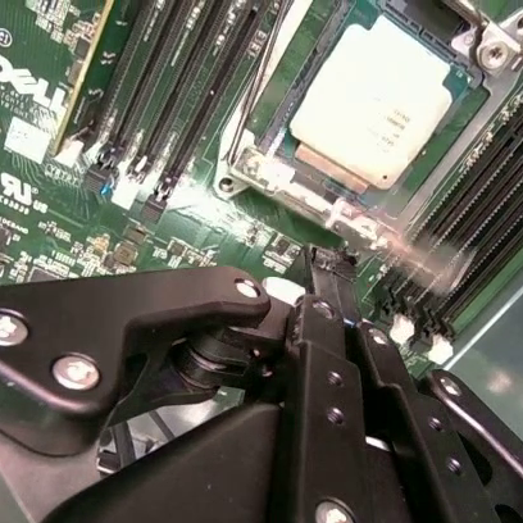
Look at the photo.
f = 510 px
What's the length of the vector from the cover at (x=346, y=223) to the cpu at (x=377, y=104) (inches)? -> Approximately 1.7 in.
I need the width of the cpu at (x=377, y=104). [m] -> Approximately 0.042 m.
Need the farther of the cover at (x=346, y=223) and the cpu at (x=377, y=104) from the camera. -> The cover.
